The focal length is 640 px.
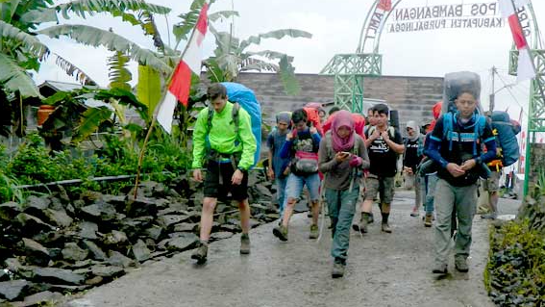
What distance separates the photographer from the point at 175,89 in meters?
7.64

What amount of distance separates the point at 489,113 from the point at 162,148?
6315mm

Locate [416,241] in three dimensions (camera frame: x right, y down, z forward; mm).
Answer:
(1977, 1199, 8728)

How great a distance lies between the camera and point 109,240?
7815mm

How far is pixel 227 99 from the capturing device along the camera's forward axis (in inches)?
284

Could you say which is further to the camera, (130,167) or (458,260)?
(130,167)

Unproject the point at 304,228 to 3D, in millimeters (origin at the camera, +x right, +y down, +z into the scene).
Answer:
(489, 1154, 9879)

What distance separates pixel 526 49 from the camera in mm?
7610

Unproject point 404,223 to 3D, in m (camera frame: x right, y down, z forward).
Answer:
(2.12, 1.13, 10.26)

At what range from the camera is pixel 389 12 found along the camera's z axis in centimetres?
1859

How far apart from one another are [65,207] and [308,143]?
339 centimetres

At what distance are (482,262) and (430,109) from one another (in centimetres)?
1761

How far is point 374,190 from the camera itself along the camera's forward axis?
9.38m

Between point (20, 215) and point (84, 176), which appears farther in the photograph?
point (84, 176)

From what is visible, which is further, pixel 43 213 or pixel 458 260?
pixel 43 213

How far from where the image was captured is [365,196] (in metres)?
9.44

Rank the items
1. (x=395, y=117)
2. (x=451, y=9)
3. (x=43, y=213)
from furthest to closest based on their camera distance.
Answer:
(x=451, y=9), (x=395, y=117), (x=43, y=213)

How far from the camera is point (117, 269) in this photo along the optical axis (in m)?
6.84

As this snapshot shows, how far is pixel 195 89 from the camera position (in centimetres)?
1380

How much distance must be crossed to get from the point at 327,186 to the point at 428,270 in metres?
1.45

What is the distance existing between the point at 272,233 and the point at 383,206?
5.56ft

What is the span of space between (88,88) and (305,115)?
4835 mm

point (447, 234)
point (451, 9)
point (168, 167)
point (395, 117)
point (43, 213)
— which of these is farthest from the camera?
point (451, 9)
